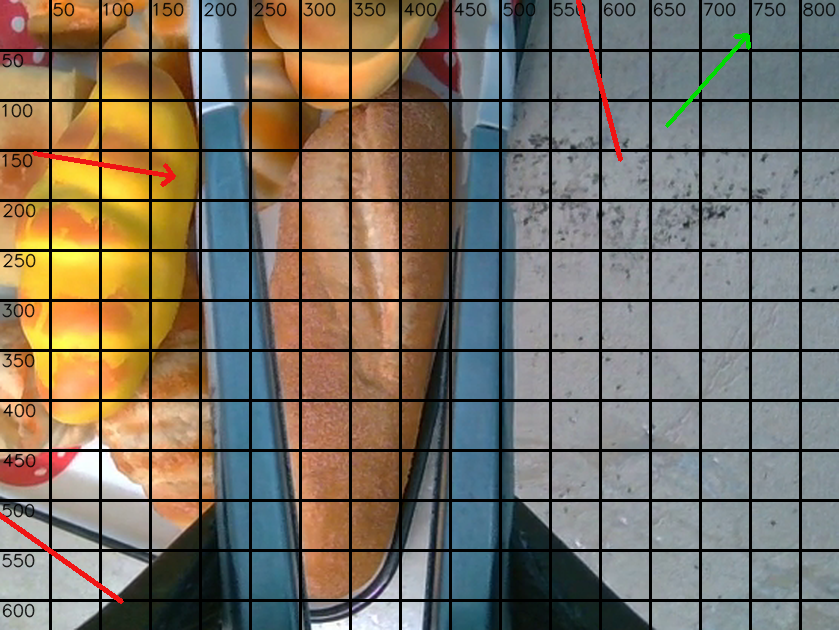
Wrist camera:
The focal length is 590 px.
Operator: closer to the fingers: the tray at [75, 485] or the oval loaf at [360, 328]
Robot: The oval loaf.
